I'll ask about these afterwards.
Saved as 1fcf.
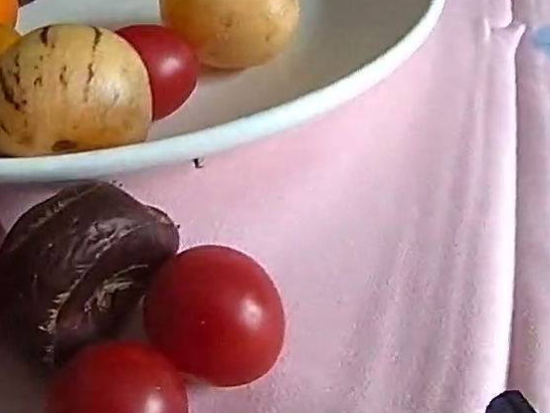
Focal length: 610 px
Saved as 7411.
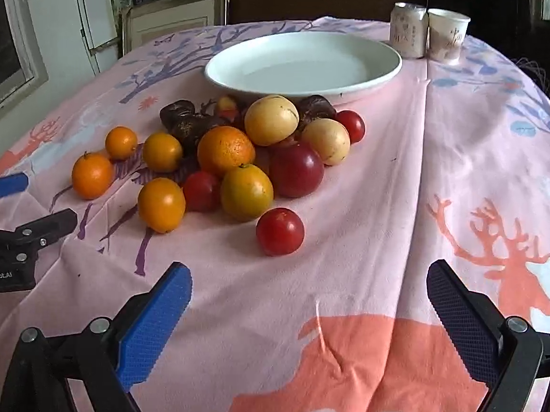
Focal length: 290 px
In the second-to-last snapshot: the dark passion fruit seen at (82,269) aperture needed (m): 0.031
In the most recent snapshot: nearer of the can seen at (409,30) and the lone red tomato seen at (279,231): lone red tomato
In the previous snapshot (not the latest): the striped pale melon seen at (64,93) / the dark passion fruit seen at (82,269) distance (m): 0.037
